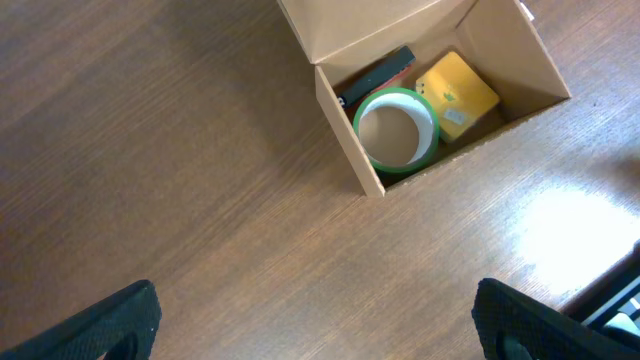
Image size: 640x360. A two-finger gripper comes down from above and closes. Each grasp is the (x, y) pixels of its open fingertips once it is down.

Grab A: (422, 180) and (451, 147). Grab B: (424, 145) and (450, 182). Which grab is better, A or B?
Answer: B

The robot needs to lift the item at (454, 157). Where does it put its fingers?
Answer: [[424, 156], [435, 178]]

